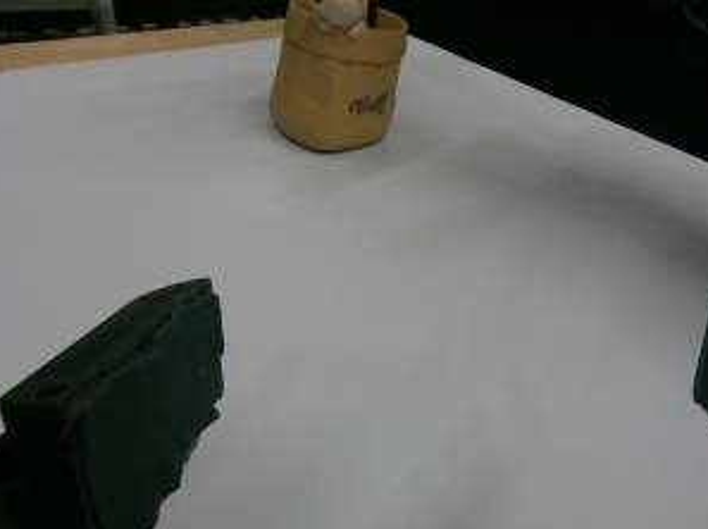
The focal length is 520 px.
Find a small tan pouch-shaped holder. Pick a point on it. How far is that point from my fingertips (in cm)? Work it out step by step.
Where the fingertips would meet: pixel (454, 320), depth ≈ 11.4 cm
Small tan pouch-shaped holder: pixel (337, 70), depth ≈ 30.6 cm
Forward = object depth - fingertip depth = 30.6 - 11.4 = 19.2 cm
Right of the fingertips ≈ -5.3 cm
Down from the fingertips ≈ -13.6 cm
Total distance = sqrt(forward^2 + right^2 + down^2) = sqrt(19.2^2 + (-5.3)^2 + (-13.6)^2) = 24.1 cm
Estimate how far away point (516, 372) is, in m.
0.226
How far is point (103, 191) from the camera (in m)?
0.260
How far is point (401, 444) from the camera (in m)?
0.186
